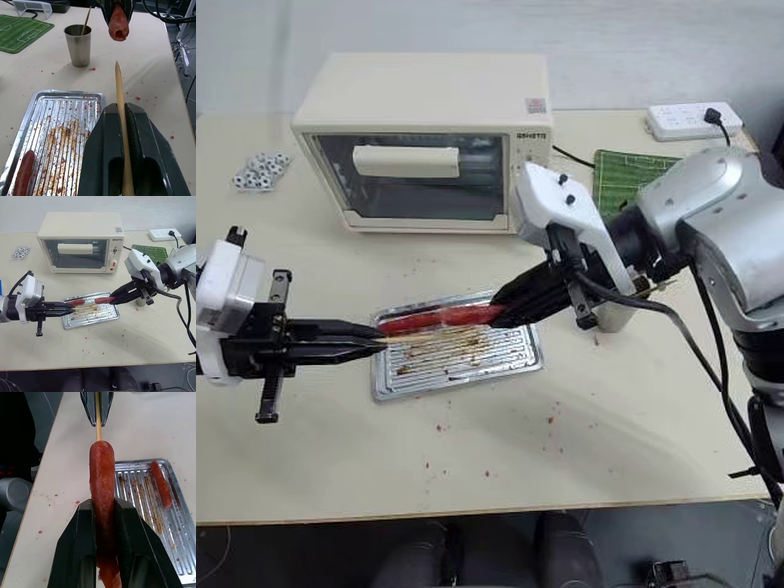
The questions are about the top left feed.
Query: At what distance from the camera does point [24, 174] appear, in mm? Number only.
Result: 203
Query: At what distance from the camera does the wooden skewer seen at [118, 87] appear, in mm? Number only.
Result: 111
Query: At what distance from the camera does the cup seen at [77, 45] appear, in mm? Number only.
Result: 347
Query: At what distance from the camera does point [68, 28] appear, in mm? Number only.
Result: 366
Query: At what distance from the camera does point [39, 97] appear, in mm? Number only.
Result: 308
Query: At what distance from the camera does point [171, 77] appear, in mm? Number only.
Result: 364
